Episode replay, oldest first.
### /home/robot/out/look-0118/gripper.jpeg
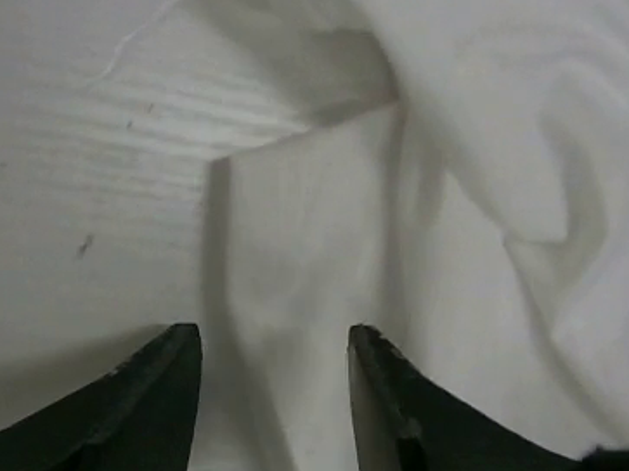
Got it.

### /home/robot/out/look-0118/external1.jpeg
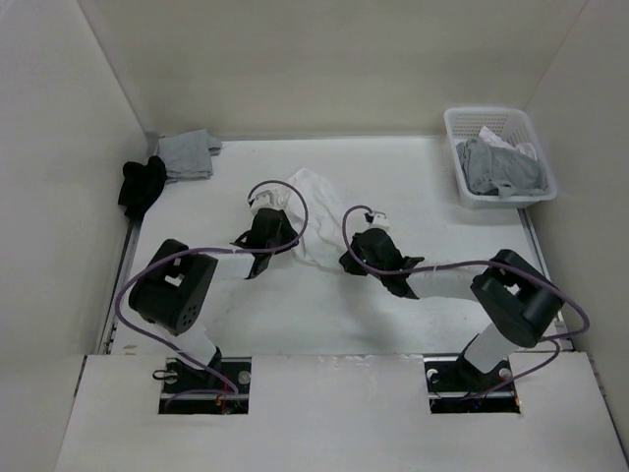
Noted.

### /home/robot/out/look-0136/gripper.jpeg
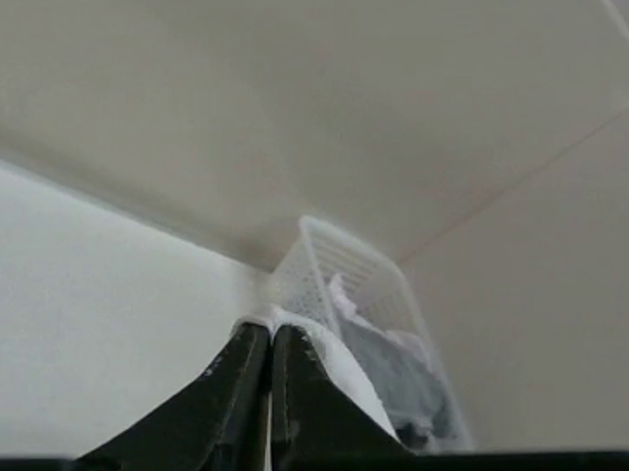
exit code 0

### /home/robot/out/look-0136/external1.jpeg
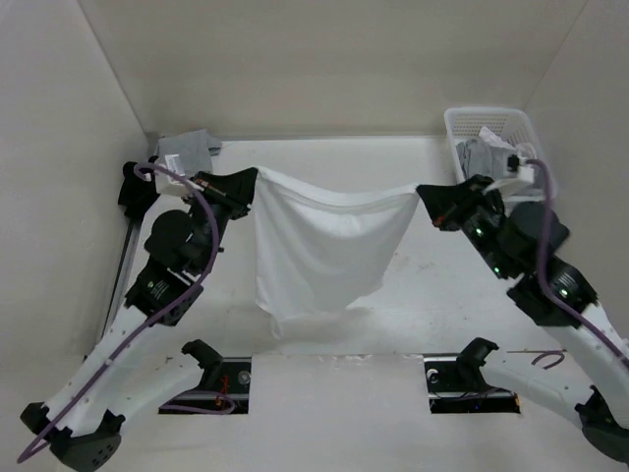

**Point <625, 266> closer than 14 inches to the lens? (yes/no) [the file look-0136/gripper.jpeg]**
No

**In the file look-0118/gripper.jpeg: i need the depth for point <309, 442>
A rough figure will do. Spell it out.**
Seven inches

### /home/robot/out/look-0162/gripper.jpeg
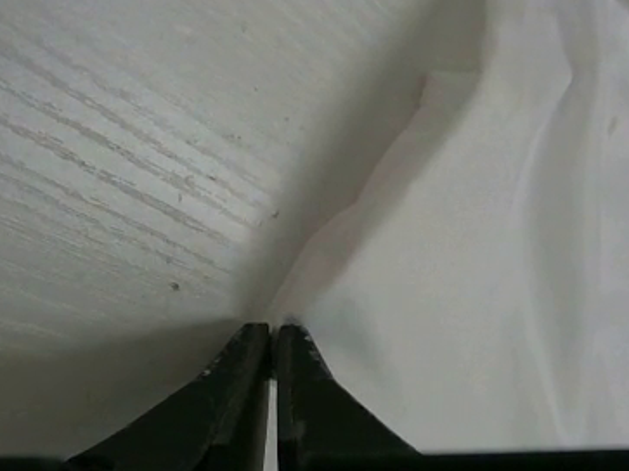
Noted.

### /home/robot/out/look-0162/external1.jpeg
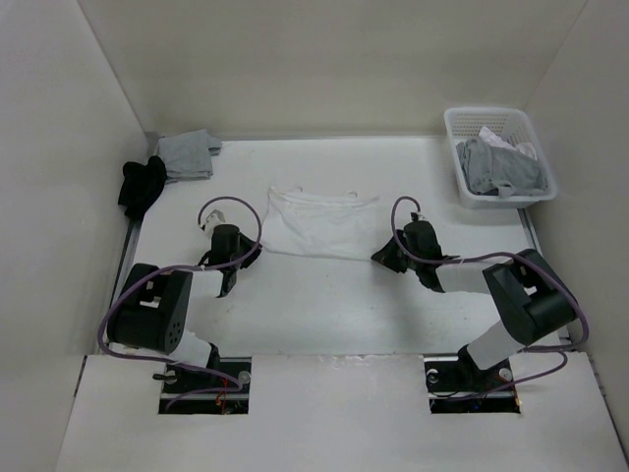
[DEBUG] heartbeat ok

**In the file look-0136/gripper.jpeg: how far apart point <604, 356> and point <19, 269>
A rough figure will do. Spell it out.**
Twenty-seven inches

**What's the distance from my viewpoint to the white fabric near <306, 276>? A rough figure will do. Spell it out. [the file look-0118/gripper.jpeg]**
Seven inches

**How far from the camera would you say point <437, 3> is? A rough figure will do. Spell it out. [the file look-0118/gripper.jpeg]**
Seven inches

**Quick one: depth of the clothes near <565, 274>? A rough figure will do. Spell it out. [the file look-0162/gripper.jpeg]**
Nine inches

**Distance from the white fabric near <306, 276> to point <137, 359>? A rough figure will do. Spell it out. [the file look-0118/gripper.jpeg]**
Two inches

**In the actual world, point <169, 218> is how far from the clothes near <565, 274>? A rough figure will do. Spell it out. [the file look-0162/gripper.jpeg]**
Six inches

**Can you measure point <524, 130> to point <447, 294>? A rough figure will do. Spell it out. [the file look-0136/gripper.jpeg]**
Ten inches

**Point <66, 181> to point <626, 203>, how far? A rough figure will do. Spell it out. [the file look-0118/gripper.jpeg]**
Six inches

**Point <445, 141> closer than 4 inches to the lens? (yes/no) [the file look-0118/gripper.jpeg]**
No

